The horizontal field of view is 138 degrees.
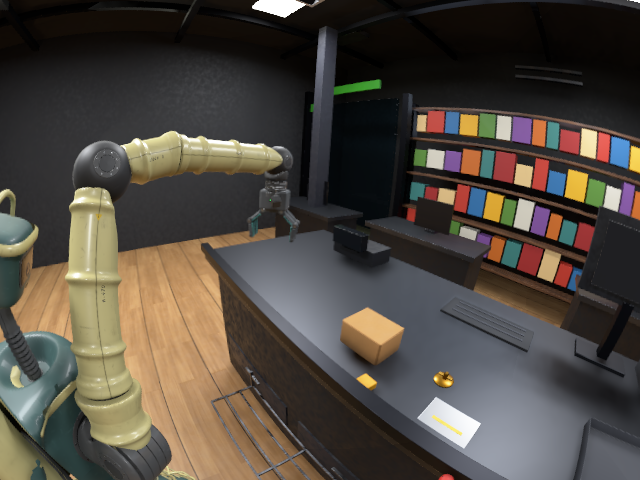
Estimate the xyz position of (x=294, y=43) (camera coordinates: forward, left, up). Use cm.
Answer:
(388.2, 45.9, 354.1)

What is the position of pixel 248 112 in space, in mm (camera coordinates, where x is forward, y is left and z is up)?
(4265, 1275, 2273)

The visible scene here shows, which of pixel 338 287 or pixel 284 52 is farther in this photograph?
pixel 284 52

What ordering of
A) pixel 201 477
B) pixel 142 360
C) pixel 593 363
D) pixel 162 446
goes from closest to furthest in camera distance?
pixel 162 446 < pixel 593 363 < pixel 201 477 < pixel 142 360

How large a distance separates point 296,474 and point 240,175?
14.681 feet

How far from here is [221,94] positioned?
12.614ft

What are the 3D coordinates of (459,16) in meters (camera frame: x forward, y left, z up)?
(2.197, -1.767, 2.831)

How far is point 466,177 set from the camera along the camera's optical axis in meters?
3.810

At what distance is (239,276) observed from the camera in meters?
1.190

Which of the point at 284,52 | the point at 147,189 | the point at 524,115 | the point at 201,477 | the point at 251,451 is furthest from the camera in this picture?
the point at 284,52

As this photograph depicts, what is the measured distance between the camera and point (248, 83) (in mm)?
4066

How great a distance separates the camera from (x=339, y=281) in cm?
131.5

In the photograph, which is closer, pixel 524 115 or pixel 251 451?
pixel 251 451

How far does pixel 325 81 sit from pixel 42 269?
16.612 feet

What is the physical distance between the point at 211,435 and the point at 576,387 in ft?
5.889

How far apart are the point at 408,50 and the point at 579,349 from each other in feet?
16.013

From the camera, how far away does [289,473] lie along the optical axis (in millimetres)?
1020

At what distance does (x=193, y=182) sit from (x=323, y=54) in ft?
9.346

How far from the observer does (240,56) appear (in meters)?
3.780

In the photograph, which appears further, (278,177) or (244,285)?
(244,285)

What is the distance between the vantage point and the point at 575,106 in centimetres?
213.2

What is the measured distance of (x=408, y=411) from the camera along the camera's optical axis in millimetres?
584

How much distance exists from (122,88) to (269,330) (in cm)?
424.0
